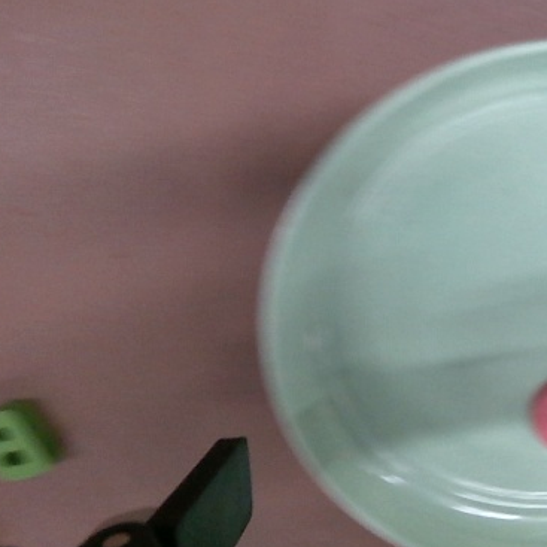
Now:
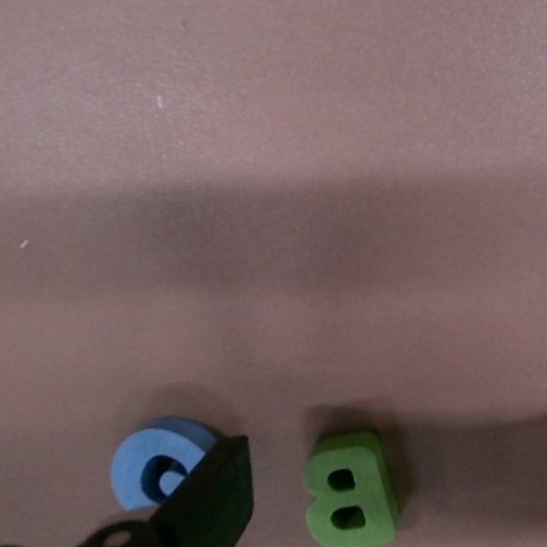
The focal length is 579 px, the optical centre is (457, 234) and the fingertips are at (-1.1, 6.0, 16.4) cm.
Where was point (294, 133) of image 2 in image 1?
out of view
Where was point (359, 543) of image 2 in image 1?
[26, 474]
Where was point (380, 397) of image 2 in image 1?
[26, 373]
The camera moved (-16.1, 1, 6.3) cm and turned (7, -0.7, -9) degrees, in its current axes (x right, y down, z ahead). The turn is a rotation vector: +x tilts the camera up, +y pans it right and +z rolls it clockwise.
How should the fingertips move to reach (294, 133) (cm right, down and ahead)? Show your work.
In image 1: out of view, so can't triangulate
Estimated depth ≈ 15.4 cm
Right of the camera = (x − centre x) × depth / focal length = (294 − 457) × 15.4 / 579 = -4.3 cm
Down from the camera = (y − centre y) × depth / focal length = (133 − 234) × 15.4 / 579 = -2.7 cm
From the fingertips = (right, down, depth) − fingertips = (-4.3, -2.7, 15.4) − (-1.1, 6.0, 16.4) = (-3.2, -8.7, -1.0) cm
Between the fingers? no
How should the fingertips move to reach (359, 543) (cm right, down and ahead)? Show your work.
In image 1: (26, 474)
Lens distortion: small
Without the rotation = (26, 474) rotated by (-7, 0.7, 9) degrees = (-25, 483)
Parallax in x = -25 − 359 = -384 px
Pixels from centre = -25 − 457 = -482 px
Depth = (focal length × move right − pixels from centre × move ahead) / parallax = (579 × (-16.1) − (-482) × 6.3) / (-384) = (-9321.9 − (-3036.6)) / (-384) = -6285.3 / (-384) = 16.4 cm
Right of the camera = (x − centre x) × depth / focal length = (359 − 457) × 16.4 / 579 = -2.8 cm
Down from the camera = (y − centre y) × depth / focal length = (543 − 234) × 16.4 / 579 = 8.8 cm
From the fingertips = (right, down, depth) − fingertips = (-2.8, 8.8, 16.4) − (-1.1, 6.0, 16.4) = (-1.7, 2.8, 0.0) cm
Between the fingers? no
